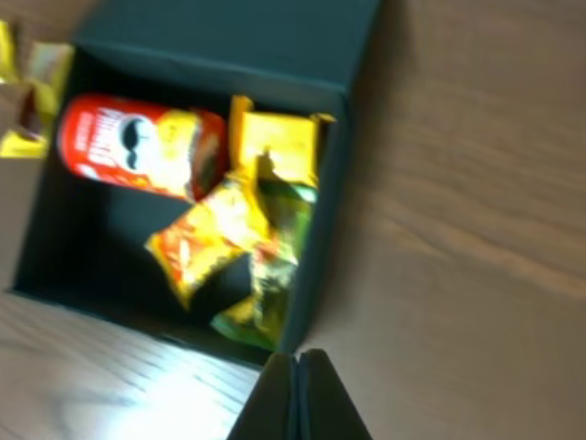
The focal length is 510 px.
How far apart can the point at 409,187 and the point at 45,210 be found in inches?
10.52

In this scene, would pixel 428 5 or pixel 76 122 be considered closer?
pixel 76 122

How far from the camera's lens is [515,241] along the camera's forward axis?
36.7cm

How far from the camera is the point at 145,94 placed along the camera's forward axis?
1.322ft

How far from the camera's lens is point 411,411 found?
0.372 m

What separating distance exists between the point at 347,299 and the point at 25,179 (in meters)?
0.296

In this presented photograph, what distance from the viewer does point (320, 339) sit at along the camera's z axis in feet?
1.266

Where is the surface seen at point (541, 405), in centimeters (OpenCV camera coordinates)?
(17.5, 13.0, 35.7)

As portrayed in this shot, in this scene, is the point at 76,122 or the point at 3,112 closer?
the point at 76,122

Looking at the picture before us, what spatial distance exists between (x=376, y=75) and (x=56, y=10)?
0.292 m

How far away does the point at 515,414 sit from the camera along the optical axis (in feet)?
1.179

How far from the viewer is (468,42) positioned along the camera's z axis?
0.380 metres

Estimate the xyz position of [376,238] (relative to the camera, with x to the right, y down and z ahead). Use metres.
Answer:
(0.064, 0.014, 0.384)

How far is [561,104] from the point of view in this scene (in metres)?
0.367

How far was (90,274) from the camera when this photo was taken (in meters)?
0.417

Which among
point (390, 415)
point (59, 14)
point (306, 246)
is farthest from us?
point (59, 14)

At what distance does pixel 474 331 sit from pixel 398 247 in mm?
81

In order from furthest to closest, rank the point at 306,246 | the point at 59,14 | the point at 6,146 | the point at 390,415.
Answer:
the point at 59,14
the point at 6,146
the point at 390,415
the point at 306,246

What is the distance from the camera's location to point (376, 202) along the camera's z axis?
1.263 feet

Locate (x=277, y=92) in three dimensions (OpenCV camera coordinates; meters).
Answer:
(-0.011, -0.088, 0.346)

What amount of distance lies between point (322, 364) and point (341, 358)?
1.009 feet

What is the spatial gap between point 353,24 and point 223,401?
296 millimetres

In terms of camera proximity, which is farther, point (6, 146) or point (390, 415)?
point (6, 146)
